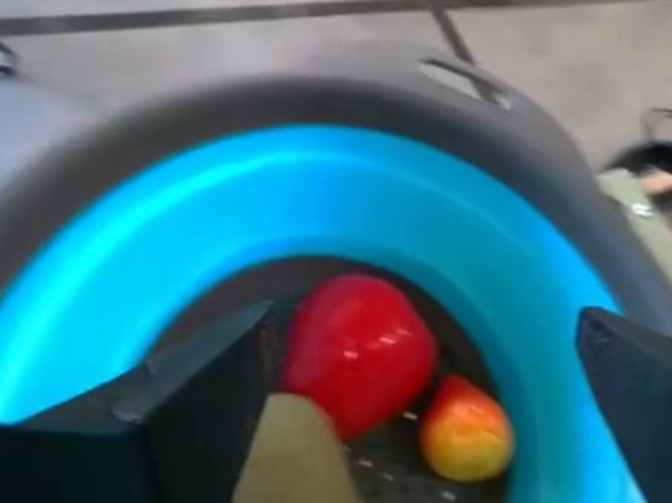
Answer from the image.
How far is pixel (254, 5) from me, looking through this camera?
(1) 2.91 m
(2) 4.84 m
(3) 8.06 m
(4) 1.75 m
(4) 1.75 m

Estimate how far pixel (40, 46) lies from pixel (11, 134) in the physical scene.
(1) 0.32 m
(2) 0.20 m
(1) 0.32 m

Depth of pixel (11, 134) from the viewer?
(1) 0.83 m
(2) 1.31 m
(2) 1.31 m

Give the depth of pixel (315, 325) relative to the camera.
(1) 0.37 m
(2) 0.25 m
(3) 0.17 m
(3) 0.17 m

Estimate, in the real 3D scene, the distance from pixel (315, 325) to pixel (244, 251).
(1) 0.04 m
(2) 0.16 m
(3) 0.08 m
(1) 0.04 m

